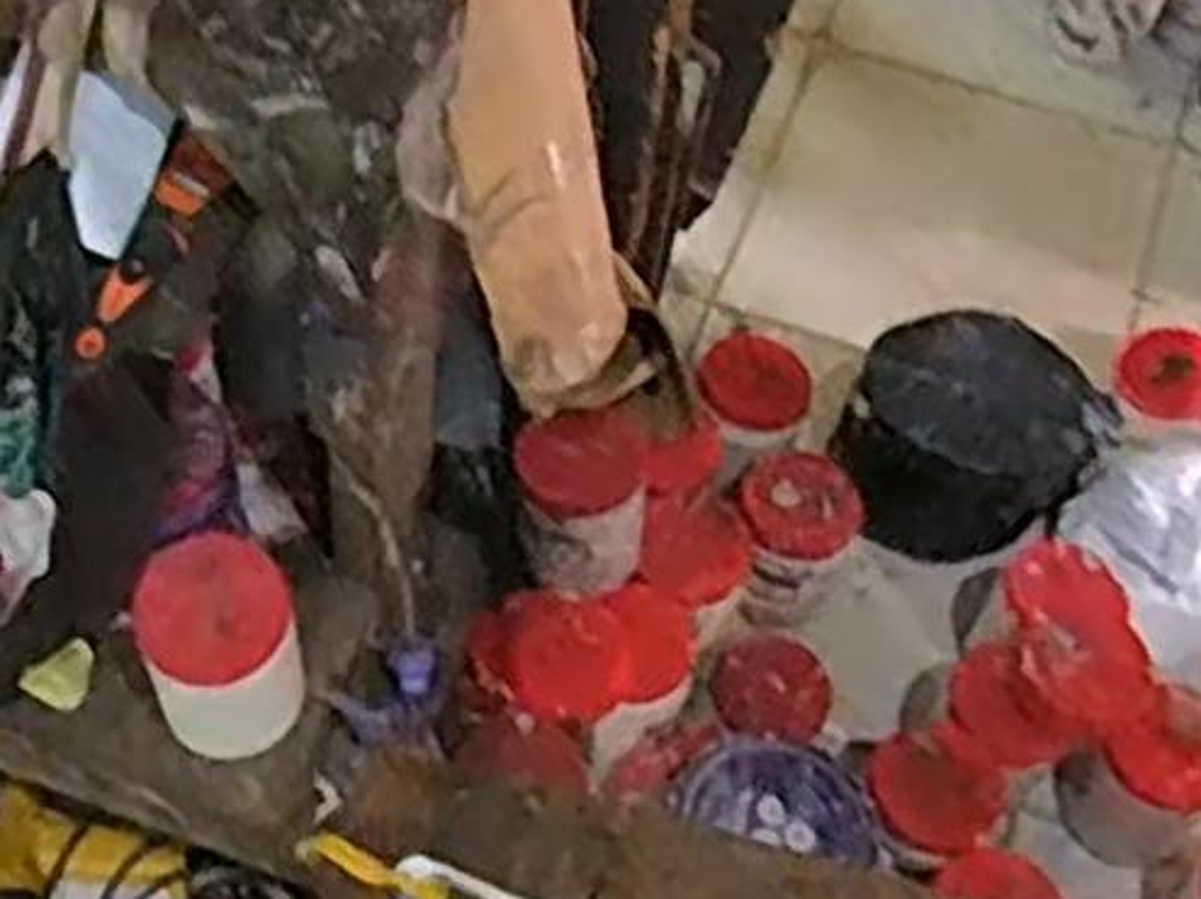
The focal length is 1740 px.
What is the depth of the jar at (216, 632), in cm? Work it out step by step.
Edge pixels: (216, 530), (216, 760)
Real span ≈ 16.1 cm
Span in pixels = 760 - 530 = 230 px
Distance = focal length · real span / span in pixels = 1740 · 16.1 / 230 = 121.8 cm
